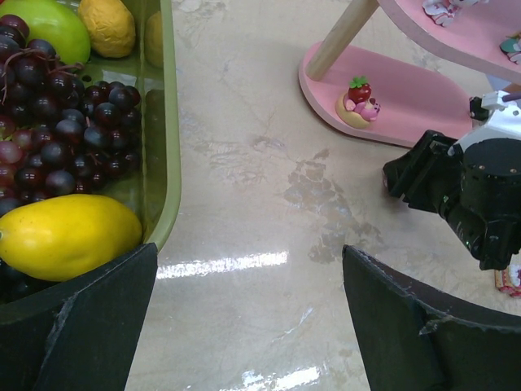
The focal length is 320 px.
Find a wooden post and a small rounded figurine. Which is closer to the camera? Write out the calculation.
Wooden post: pixel (355, 18), depth: about 38.3 cm
Small rounded figurine: pixel (356, 109), depth: about 44.9 cm
Comparison: 38.3 < 44.9
Closer to the camera: wooden post
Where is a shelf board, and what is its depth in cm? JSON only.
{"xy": [470, 41], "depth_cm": 35.2}
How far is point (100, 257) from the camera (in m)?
0.22
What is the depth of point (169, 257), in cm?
33.5
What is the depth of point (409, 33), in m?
0.33
